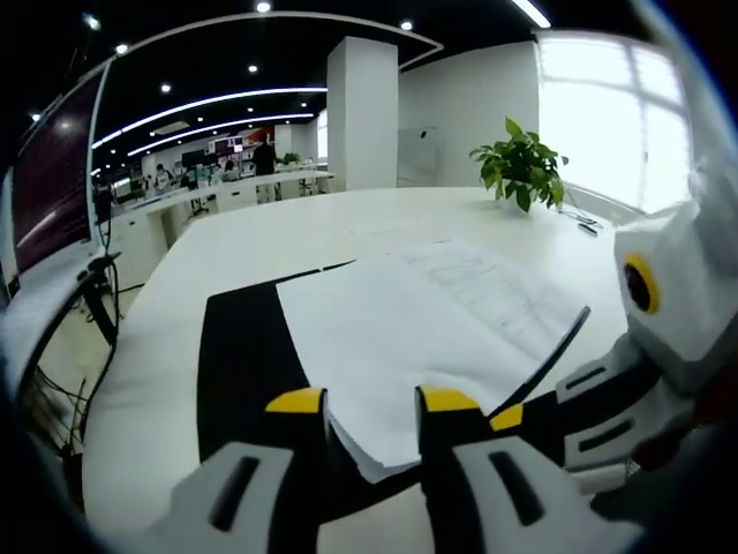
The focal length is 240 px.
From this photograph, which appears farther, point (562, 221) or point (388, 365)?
point (562, 221)

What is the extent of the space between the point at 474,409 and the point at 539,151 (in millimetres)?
982

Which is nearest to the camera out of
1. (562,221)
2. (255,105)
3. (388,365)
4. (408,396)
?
(408,396)

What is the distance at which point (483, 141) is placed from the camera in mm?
2319

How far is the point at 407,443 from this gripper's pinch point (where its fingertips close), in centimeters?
6.5

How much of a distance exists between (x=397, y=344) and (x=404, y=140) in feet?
12.41

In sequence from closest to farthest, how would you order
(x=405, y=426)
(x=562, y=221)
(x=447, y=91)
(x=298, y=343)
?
(x=405, y=426), (x=298, y=343), (x=562, y=221), (x=447, y=91)

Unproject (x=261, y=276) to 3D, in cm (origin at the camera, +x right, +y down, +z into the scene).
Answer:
(-17.8, -0.1, 36.2)

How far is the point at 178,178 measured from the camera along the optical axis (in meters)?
3.87

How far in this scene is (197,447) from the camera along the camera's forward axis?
0.12 meters

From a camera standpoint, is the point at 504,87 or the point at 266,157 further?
the point at 266,157

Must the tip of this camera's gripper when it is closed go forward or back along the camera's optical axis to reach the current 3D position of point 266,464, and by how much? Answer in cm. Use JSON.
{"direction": "back", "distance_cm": 6.9}

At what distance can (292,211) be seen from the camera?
2.458 feet

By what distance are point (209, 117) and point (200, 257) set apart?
21.672 ft

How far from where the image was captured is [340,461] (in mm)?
129

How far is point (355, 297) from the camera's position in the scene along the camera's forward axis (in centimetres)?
30.2

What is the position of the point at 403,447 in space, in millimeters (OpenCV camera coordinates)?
(21, 117, 137)

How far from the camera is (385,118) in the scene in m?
2.55

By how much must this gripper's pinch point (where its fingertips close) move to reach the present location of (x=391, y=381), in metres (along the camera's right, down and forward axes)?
(0.013, 0.029, 0.074)

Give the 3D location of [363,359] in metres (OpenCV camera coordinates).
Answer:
(-0.007, 0.075, 0.213)

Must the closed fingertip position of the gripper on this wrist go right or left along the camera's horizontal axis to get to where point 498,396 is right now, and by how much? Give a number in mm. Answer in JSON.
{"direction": "right", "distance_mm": 100}

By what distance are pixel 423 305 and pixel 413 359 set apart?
86 mm

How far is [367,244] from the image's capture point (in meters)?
0.47

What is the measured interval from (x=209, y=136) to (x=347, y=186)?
5350 mm

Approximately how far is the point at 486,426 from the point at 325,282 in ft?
0.95

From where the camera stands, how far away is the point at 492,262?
1.246 feet

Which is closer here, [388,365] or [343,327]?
[388,365]
